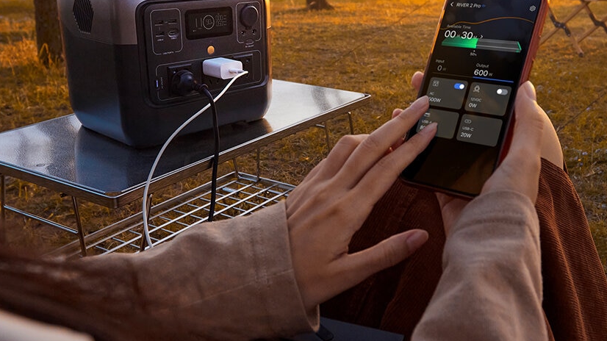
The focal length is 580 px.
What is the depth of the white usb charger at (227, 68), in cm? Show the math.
Edge pixels: (202, 63), (247, 71)
Physical span ~ 11.9 cm
Span in the image = sqrt((247 - 202)**2 + (71 - 63)**2) = 46 px
Distance from the camera = focal length * physical span / span in the image = 580 * 11.9 / 46 = 150.0 cm
